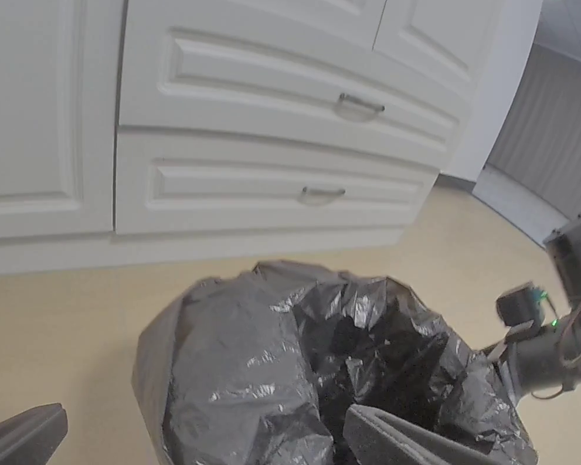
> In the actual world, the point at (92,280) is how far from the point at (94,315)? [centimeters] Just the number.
8.1
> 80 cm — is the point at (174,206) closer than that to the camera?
yes
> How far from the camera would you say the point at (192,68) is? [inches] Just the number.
14.1
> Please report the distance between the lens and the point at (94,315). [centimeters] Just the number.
37.8
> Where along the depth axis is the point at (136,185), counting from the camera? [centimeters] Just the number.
41.2
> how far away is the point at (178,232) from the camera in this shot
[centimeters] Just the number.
51.1
